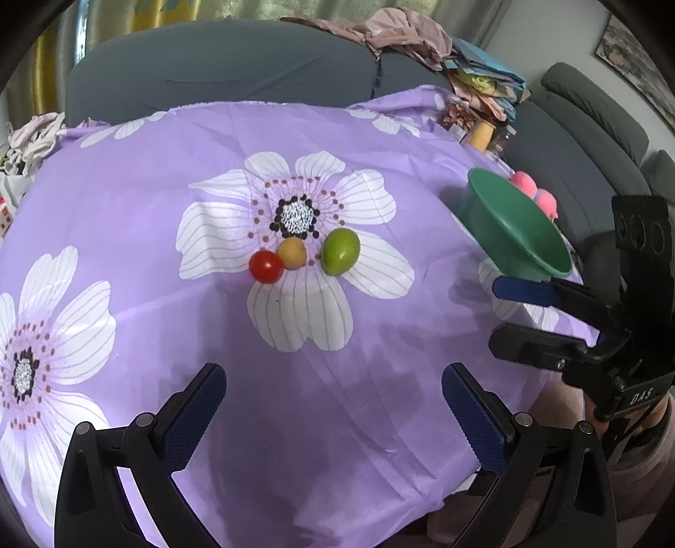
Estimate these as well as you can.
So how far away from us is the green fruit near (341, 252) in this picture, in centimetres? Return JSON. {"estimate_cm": 21.5}
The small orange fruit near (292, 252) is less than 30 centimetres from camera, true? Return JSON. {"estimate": true}
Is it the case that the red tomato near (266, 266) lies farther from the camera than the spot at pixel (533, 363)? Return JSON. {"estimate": true}
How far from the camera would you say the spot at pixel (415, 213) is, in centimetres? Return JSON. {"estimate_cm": 28.5}
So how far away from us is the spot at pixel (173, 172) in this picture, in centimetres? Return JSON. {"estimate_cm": 24.0}
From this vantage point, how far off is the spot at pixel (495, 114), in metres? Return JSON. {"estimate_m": 0.587}
